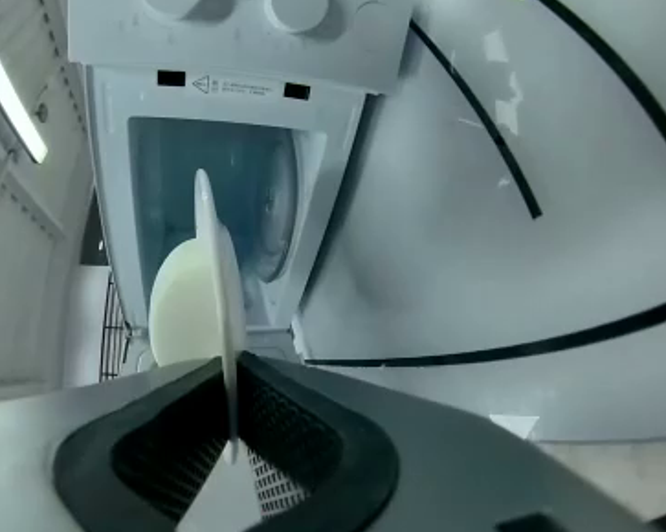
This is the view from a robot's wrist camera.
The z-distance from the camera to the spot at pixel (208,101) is 179 mm.
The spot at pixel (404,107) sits 217 mm from the camera.
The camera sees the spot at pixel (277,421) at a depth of 87 mm.
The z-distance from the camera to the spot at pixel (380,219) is 263 mm.
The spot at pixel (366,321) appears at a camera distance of 290 mm.
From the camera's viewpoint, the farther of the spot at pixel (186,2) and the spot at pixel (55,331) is the spot at pixel (55,331).
